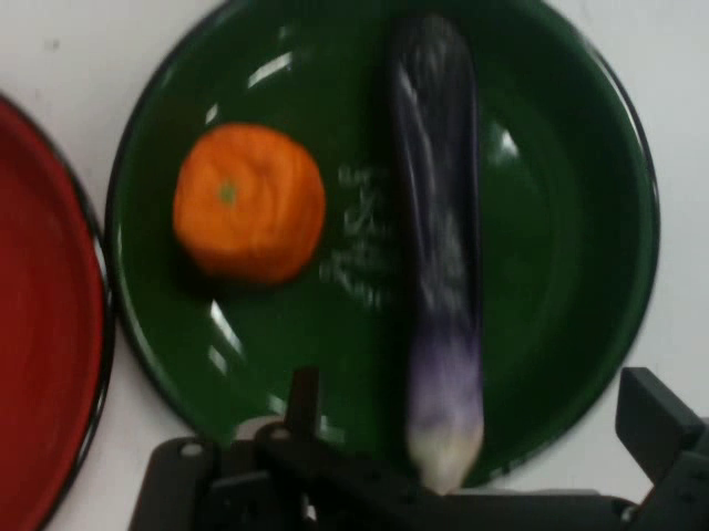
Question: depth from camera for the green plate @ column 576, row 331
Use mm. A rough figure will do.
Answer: 294 millimeters.

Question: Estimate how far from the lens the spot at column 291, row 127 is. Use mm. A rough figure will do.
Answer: 309 millimeters.

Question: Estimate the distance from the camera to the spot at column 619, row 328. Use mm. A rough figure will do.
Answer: 286 millimeters.

